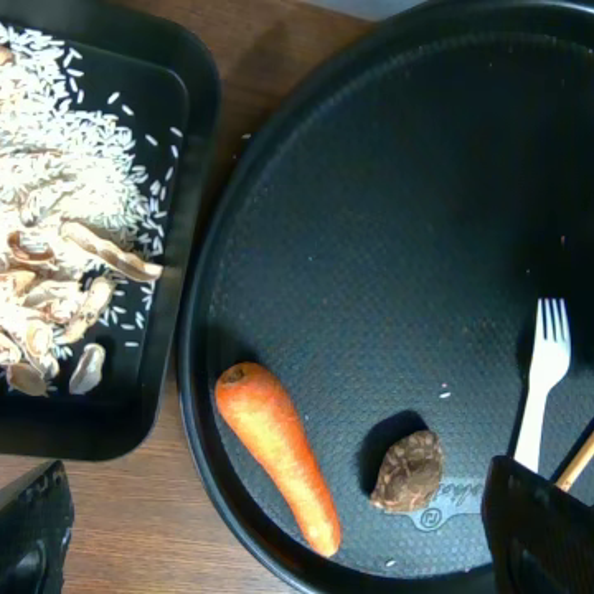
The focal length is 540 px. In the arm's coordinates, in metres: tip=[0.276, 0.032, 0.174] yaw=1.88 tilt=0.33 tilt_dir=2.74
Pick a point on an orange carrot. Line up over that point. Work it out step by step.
Orange carrot: pixel (253, 398)
Going straight down, the gripper lands at: (204, 296)
Error right in the picture: about 0.021 m
Error up in the picture: about -0.048 m
Picture right, in the arm's axes = (cos(yaw), sin(yaw)) = (cos(1.88), sin(1.88)) = (-0.304, 0.953)
Picture up, in the arm's axes = (-sin(yaw), cos(yaw)) = (-0.953, -0.304)
Move = error right * picture right + error up * picture up = 0.021 * (-0.304, 0.953) + (-0.048) * (-0.953, -0.304) = (0.039, 0.035) m
Goal = tip + move = (0.276, 0.032) + (0.039, 0.035) = (0.315, 0.067) m
Length of the move = sqrt(0.039^2 + 0.035^2) = 0.052 m
Lined up to begin with (within 0.02 m)? 0.052 >= 0.02, so no
